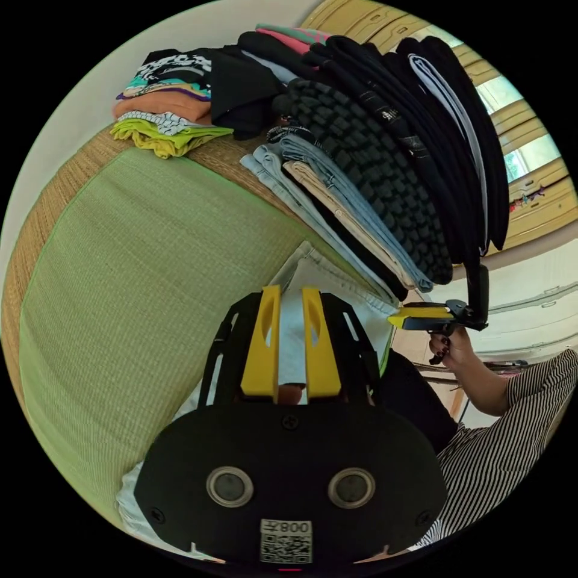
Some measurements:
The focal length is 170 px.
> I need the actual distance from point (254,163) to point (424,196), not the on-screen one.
About 28.6 cm
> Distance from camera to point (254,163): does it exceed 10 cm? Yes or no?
Yes
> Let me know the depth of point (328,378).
About 6.7 cm
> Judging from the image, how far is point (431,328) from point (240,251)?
About 33.6 cm
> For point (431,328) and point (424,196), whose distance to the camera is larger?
Point (431,328)
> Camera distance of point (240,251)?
About 24.5 cm
